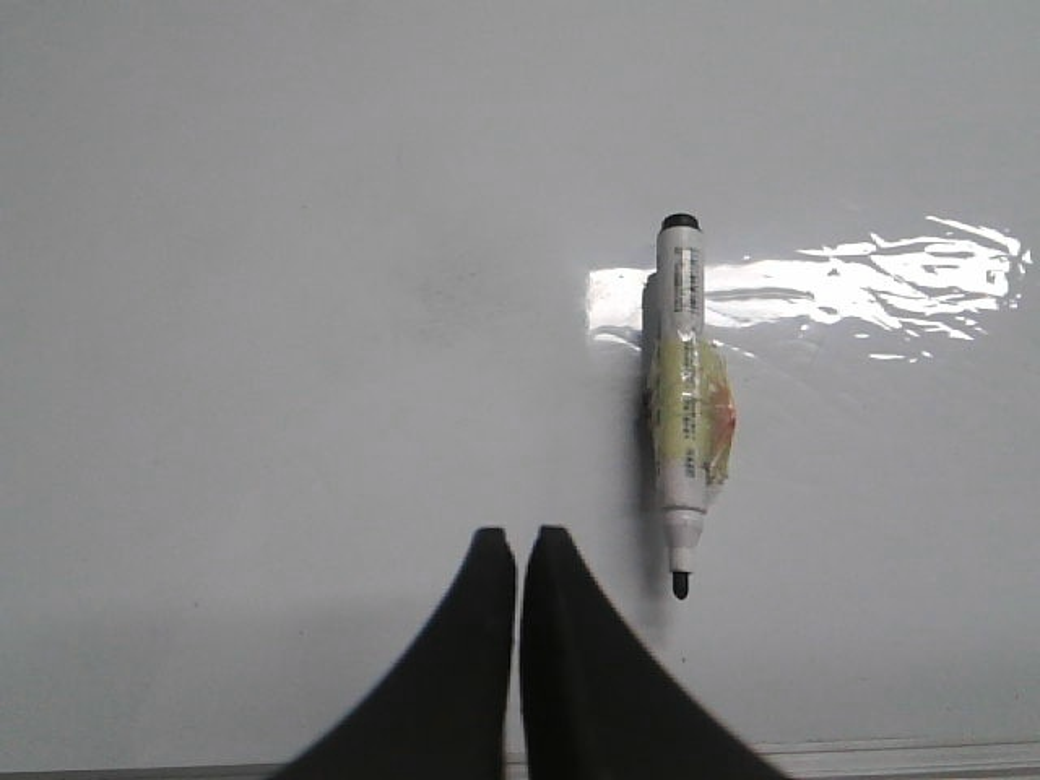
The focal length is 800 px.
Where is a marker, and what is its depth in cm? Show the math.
Position in the image: (688, 385)
Endpoints: (673, 215), (702, 529)
Span in the image = √((702 − 673)² + (529 − 215)²) = 315 px
Real span ≈ 10.6 cm
Depth = focal length × real span ÷ span in the image = 800 × 10.6 ÷ 315 = 26.9 cm
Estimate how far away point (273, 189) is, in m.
0.318
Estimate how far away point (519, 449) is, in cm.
27.7
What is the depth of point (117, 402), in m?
0.284
